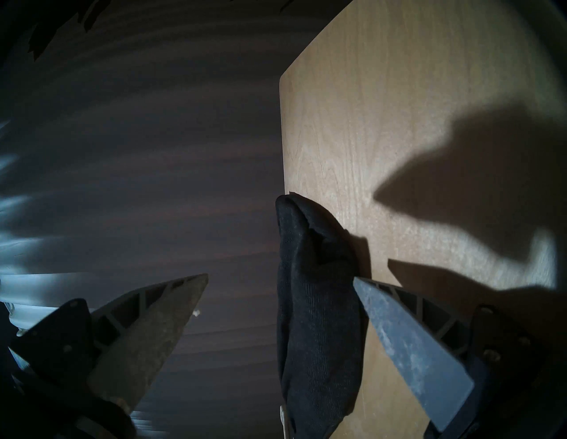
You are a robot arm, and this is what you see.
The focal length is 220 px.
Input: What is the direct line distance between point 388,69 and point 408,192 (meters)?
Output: Around 0.063 meters.
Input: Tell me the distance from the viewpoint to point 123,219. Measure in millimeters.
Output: Maybe 862 millimeters.
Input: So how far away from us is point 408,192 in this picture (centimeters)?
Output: Estimated at 9.9 centimeters.
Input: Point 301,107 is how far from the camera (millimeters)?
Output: About 243 millimeters.
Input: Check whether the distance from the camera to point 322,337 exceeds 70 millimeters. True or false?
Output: True
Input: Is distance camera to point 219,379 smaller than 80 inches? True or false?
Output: True
